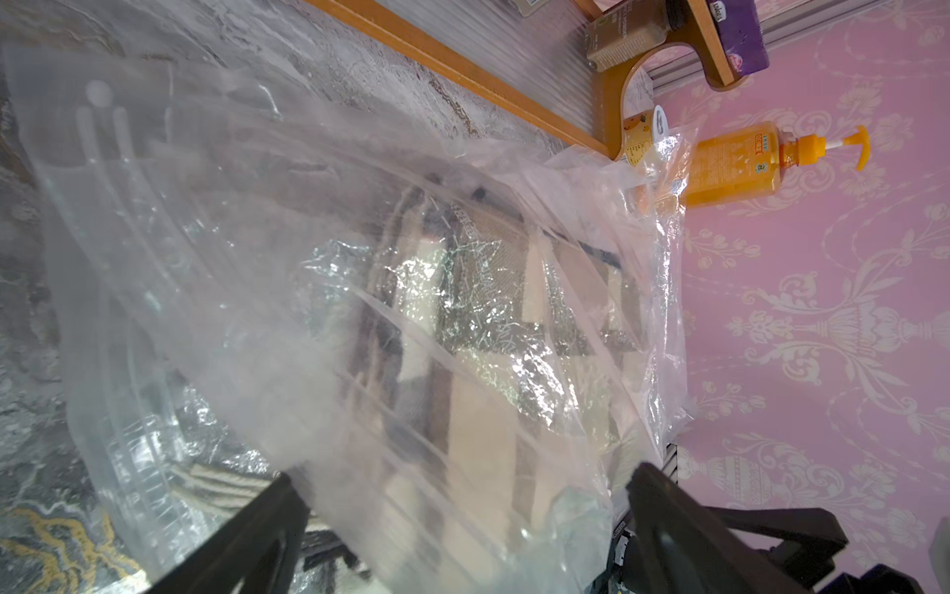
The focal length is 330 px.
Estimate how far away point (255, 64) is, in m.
0.182
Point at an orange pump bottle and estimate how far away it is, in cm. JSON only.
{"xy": [740, 166], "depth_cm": 48.0}
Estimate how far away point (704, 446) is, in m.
0.683
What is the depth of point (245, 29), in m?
0.179
